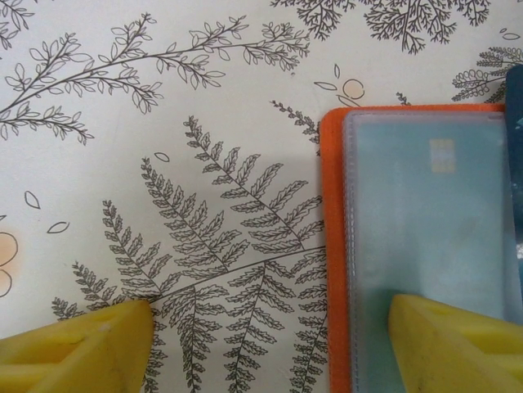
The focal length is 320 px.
Operator: Starting from the current fingertip position, how should the arm move in the gripper frame to reach the teal credit card at <429, 219>?
a. 4.8cm right, then 2.4cm up, then 1.4cm forward
b. 4.8cm right, then 2.4cm down, then 1.4cm forward
c. 4.8cm left, then 2.4cm up, then 1.4cm forward
d. 4.8cm left, then 2.4cm down, then 1.4cm forward
Robot: a
